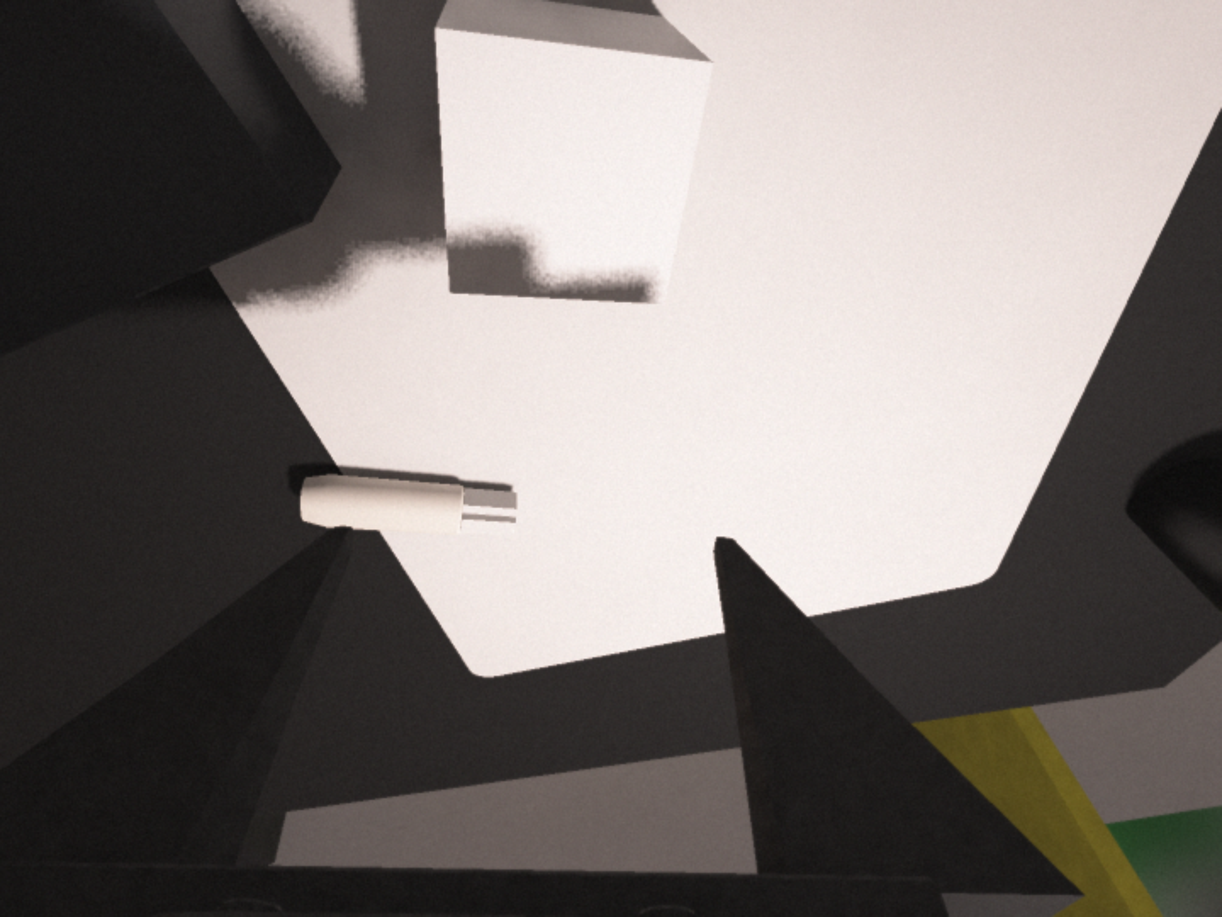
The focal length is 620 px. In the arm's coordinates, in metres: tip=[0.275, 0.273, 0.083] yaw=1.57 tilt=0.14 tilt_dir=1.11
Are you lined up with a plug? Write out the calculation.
Plug: pixel (406, 506)
Going straight down, the gripper lands at: (526, 346)
Gap right in the picture: about -0.034 m
Gap up in the picture: about -0.042 m
Picture right, in the arm's axes = (cos(yaw), sin(yaw)) = (cos(1.57), sin(1.57)) = (0.001, 1.000)
Picture up, in the arm's axes = (-sin(yaw), cos(yaw)) = (-1.000, 0.001)
Move = gap right * picture right + gap up * picture up = -0.034 * (0.001, 1.000) + (-0.042) * (-1.000, 0.001) = (0.042, -0.034) m
New position = tip + move = (0.275, 0.273) + (0.042, -0.034) = (0.317, 0.239) m
Length of the move = sqrt(0.042^2 + (-0.034)^2) = 0.054 m
Lined up (within 0.02 m)? 0.054 >= 0.02, so no
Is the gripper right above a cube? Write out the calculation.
Cube: pixel (566, 148)
Going straight down, the gripper lands at: (526, 346)
Gap right in the picture: about 0.008 m
Gap up in the picture: about 0.055 m
Picture right, in the arm's axes = (cos(yaw), sin(yaw)) = (cos(1.57), sin(1.57)) = (0.001, 1.000)
Picture up, in the arm's axes = (-sin(yaw), cos(yaw)) = (-1.000, 0.001)
Move = gap right * picture right + gap up * picture up = 0.008 * (0.001, 1.000) + 0.055 * (-1.000, 0.001) = (-0.055, 0.008) m
New position = tip + move = (0.275, 0.273) + (-0.055, 0.008) = (0.220, 0.281) m
Length of the move = sqrt((-0.055)^2 + 0.008^2) = 0.056 m
Lined up (within 0.02 m)? 0.056 >= 0.02, so no
